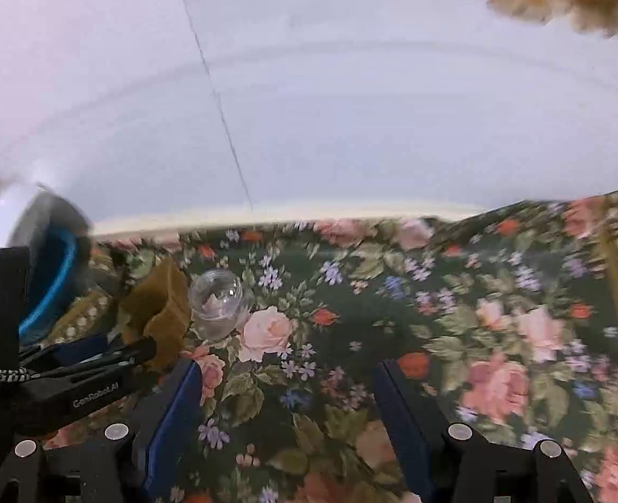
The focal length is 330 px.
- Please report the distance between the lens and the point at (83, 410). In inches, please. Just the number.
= 5.4
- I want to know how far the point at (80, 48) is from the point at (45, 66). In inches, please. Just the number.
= 2.1
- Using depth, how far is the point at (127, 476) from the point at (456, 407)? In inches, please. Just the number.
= 8.7
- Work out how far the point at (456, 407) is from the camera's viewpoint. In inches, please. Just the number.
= 8.1
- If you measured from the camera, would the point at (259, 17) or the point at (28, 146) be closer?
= point at (259, 17)
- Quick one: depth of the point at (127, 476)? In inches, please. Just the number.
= 2.2
